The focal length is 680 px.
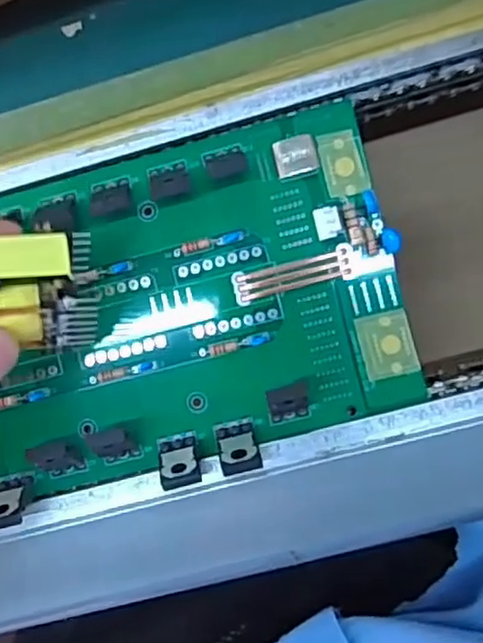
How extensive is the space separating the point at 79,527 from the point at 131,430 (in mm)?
42

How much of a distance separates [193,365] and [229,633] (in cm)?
19.5

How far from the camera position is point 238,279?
0.887ft

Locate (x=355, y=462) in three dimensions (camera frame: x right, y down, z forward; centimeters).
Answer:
(4.3, 5.4, 26.6)

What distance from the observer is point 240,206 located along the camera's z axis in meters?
0.27

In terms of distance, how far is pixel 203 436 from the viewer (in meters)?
0.27

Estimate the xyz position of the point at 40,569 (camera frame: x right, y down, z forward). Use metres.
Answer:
(-0.080, 0.098, 0.262)

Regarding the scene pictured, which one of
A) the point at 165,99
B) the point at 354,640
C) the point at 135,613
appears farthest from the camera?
the point at 135,613

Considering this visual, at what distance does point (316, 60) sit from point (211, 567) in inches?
7.79

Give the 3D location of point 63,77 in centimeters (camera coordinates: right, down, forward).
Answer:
(-7.2, -9.8, 26.7)

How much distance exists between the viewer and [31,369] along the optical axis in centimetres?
27.1

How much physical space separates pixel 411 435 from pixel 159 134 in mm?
152

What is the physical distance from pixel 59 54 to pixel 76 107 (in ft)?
0.09

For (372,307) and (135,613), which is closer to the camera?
(372,307)

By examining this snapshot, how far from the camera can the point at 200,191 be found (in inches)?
10.67

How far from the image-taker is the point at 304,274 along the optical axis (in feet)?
0.89

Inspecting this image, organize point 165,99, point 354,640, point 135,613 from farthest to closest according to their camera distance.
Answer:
point 135,613 → point 354,640 → point 165,99

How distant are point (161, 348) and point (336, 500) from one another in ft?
0.29

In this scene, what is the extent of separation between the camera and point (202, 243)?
0.877ft

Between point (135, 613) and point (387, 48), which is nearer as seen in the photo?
point (387, 48)

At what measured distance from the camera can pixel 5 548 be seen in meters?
0.26

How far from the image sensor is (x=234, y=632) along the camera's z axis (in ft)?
1.26
